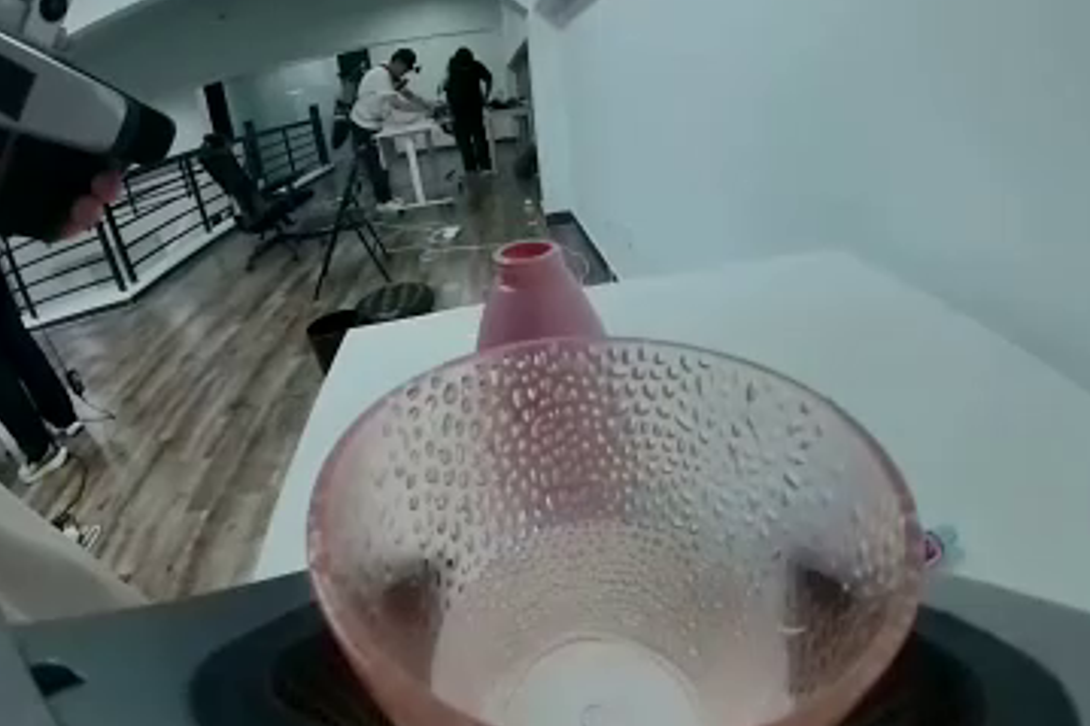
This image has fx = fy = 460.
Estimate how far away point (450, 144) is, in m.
4.93
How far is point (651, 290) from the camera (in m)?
0.49
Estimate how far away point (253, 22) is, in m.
3.38
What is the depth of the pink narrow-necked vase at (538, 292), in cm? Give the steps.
True size ≈ 4.0 cm
Edge pixels: (486, 299), (585, 286)
Size in the image = √((585 − 486)² + (299 − 286)²) = 100 px
Depth = focal length × true size ÷ size in the image = 460 × 4.0 ÷ 100 = 18.4 cm
